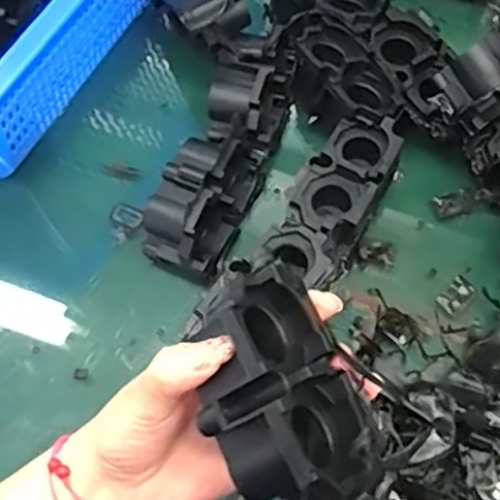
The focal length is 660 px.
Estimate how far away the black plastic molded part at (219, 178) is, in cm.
47.7
